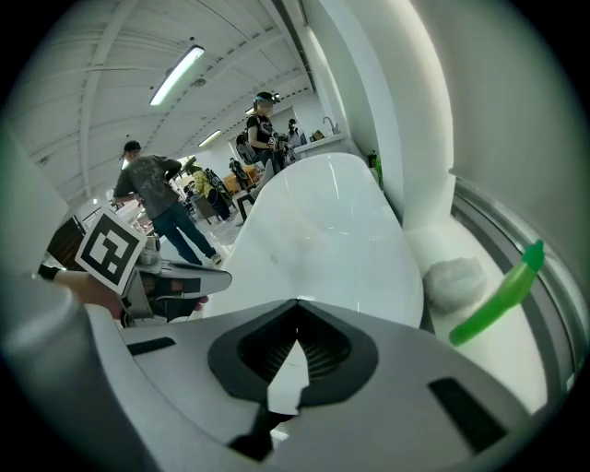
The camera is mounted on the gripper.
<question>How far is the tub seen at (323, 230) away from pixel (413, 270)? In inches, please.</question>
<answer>32.7</answer>
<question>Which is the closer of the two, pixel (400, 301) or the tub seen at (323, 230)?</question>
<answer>pixel (400, 301)</answer>
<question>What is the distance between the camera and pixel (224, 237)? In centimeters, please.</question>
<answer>214.8</answer>
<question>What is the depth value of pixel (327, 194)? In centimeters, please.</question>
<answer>94.3</answer>
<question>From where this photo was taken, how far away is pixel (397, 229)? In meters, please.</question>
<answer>0.313</answer>
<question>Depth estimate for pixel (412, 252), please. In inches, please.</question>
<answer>9.7</answer>
